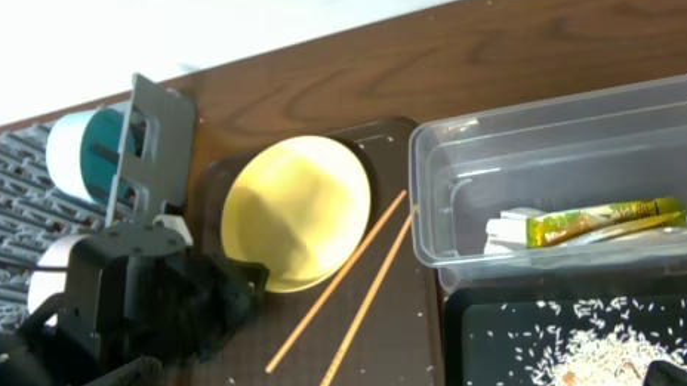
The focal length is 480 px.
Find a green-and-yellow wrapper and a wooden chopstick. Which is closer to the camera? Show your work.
Green-and-yellow wrapper: pixel (560, 227), depth ≈ 42.5 cm
Wooden chopstick: pixel (376, 228), depth ≈ 52.1 cm
Compare the depths: 42.5 < 52.1
Closer: green-and-yellow wrapper
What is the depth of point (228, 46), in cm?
65.3
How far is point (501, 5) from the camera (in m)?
0.572
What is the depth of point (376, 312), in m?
0.489
